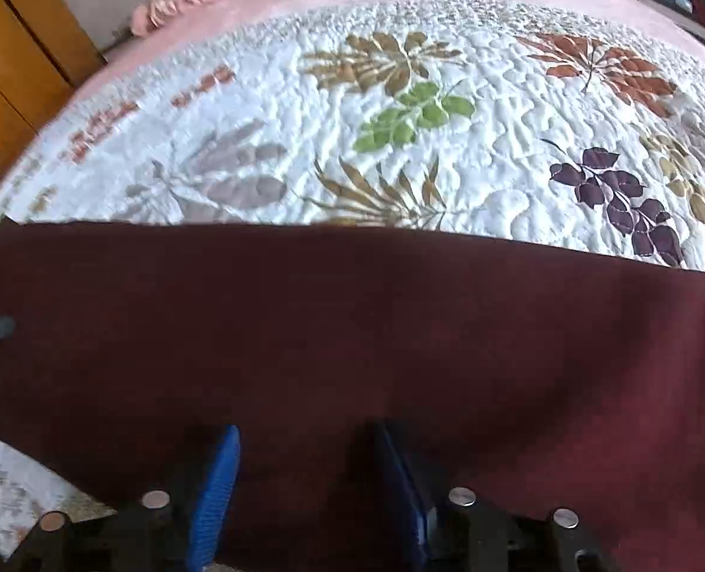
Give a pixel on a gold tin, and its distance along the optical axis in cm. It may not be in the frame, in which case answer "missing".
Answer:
missing
